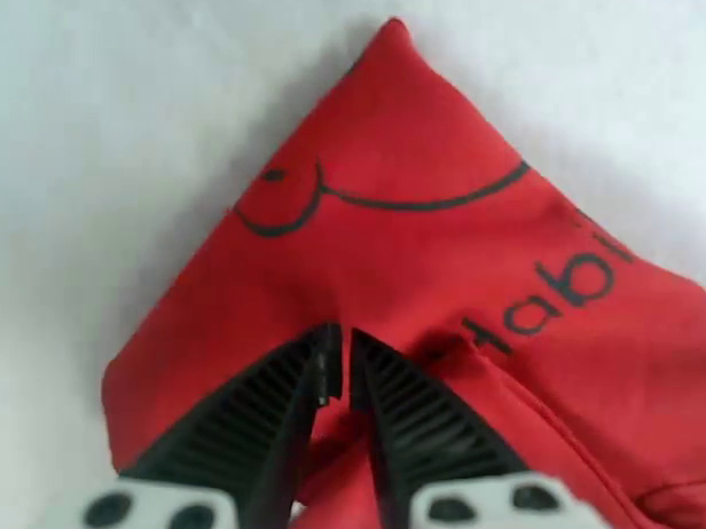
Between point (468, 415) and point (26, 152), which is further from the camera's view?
point (26, 152)

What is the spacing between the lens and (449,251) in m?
0.146

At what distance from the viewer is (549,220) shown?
5.75 inches

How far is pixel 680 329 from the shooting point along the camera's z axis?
0.490 feet

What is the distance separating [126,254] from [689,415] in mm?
179

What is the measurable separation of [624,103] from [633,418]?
91 millimetres

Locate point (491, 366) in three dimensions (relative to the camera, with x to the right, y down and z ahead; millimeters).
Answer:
(40, 30, 148)

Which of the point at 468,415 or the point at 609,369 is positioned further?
the point at 609,369

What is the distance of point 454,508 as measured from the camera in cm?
7.4

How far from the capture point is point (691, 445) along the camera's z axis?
0.496ft

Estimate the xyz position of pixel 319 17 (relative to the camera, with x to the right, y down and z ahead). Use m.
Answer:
(-0.009, -0.068, 0.143)

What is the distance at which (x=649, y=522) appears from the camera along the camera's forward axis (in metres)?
0.153

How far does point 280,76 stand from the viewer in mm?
148

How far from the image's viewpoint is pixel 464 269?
146 millimetres

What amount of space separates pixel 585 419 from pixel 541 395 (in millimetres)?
15

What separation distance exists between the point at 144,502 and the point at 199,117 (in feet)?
0.367

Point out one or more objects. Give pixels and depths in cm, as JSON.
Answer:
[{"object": "red shirt", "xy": [449, 221], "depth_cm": 14.7}]

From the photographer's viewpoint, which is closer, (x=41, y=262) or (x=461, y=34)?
(x=461, y=34)
